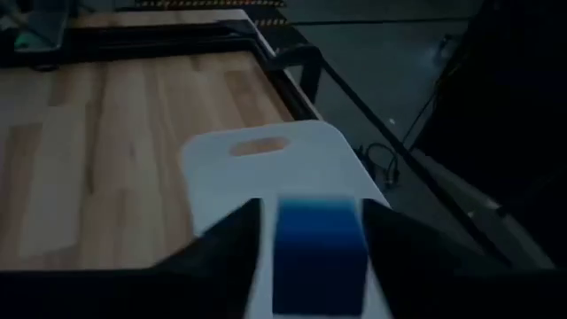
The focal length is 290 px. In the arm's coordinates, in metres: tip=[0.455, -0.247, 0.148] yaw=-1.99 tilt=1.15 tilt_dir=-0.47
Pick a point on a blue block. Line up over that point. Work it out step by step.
Blue block: at (320, 255)
Going straight down, the gripper lands at: (313, 209)
Error right in the picture ≈ -0.001 m
Error up in the picture ≈ -0.024 m
Picture right, in the arm's axes = (cos(yaw), sin(yaw)) = (cos(-1.99), sin(-1.99)) = (-0.407, -0.913)
Picture up, in the arm's axes = (-sin(yaw), cos(yaw)) = (0.913, -0.407)
Move = error right · picture right + error up · picture up = -0.001 · (-0.407, -0.913) + (-0.024) · (0.913, -0.407) = (-0.022, 0.011) m
Goal = tip + move = (0.455, -0.247) + (-0.022, 0.011) = (0.433, -0.236) m
Length of the move = √((-0.022)² + 0.011²) = 0.025 m
Lined up already (within 0.02 m)? 0.025 ≥ 0.02, so no
